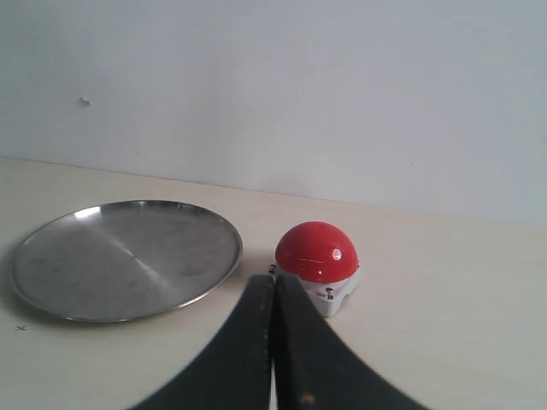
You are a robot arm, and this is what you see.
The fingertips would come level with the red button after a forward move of 0.282 m.
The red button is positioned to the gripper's right.
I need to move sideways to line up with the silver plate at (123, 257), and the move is 0.175 m to the left.
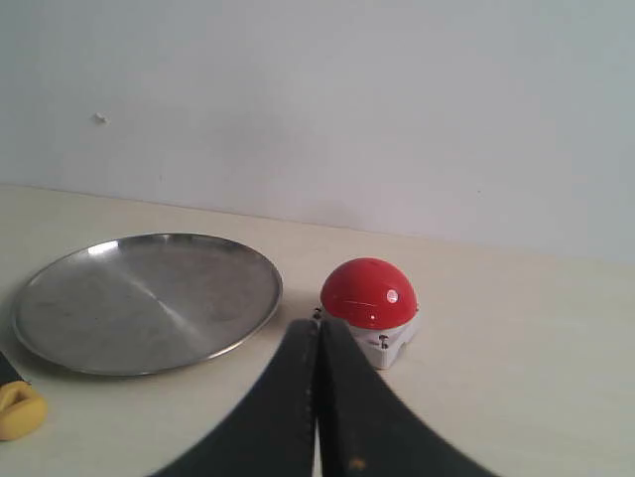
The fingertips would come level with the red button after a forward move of 0.281 m.
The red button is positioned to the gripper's right.
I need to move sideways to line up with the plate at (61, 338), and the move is 0.226 m to the left.
